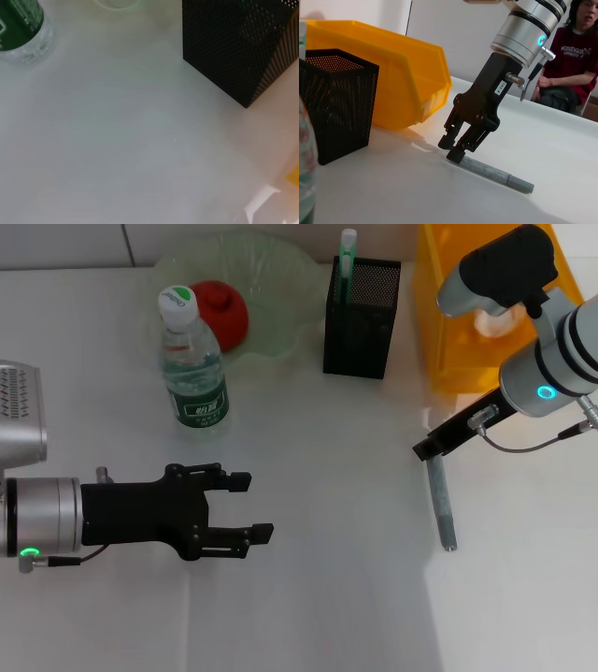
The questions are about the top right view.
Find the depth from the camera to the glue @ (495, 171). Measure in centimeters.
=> Estimated at 37.0 cm.
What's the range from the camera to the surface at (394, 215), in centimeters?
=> Around 27.3 cm.
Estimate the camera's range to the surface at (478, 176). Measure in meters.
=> Maybe 0.368 m.
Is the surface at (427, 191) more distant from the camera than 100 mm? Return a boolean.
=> True
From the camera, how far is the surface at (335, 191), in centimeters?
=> Roughly 28.5 cm from the viewpoint.
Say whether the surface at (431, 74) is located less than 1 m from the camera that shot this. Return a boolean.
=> True
